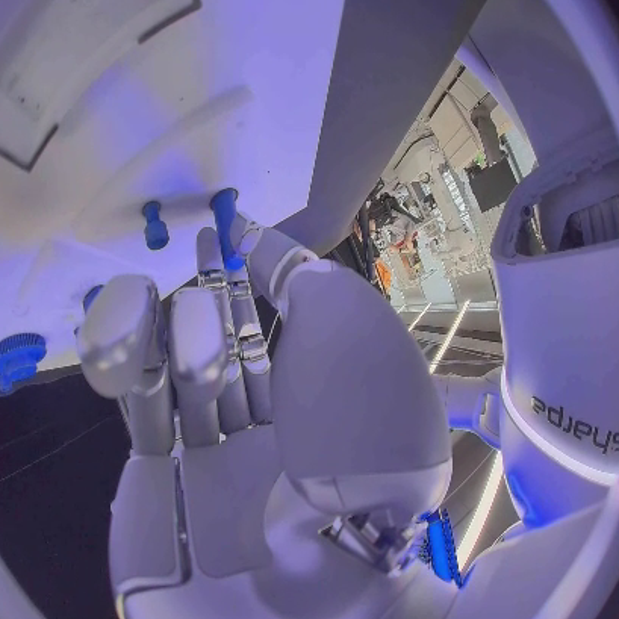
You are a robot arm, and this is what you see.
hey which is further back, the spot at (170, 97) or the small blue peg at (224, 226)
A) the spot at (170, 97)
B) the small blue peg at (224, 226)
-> B) the small blue peg at (224, 226)
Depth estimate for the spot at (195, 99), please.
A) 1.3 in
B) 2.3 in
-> B) 2.3 in
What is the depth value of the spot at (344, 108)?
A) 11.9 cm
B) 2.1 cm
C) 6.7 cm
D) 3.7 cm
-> A) 11.9 cm
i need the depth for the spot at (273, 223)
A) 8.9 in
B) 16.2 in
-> A) 8.9 in
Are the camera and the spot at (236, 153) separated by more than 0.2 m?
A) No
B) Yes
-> A) No
